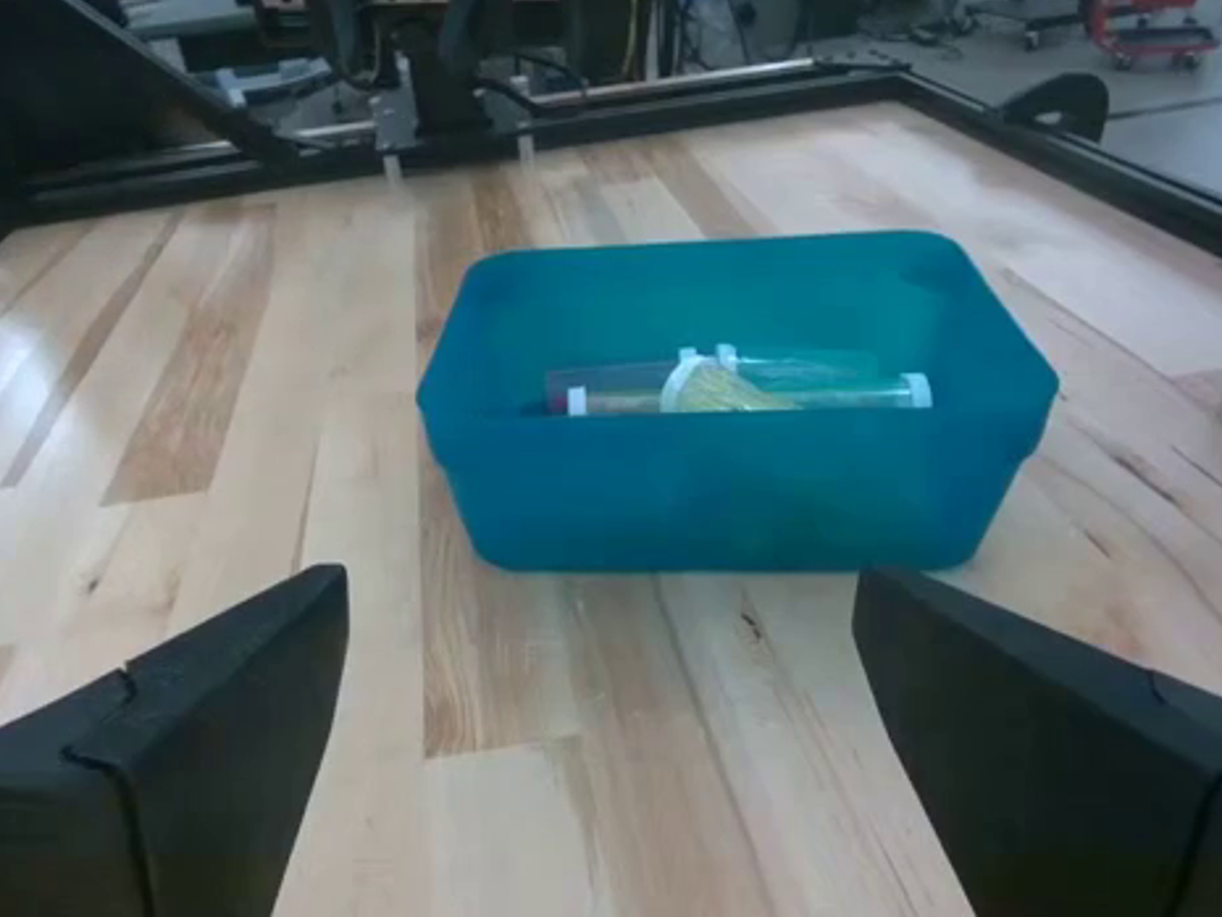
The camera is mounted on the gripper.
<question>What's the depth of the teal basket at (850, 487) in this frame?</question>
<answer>24.9 cm from the camera.</answer>
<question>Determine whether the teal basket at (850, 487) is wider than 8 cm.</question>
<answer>Yes.</answer>
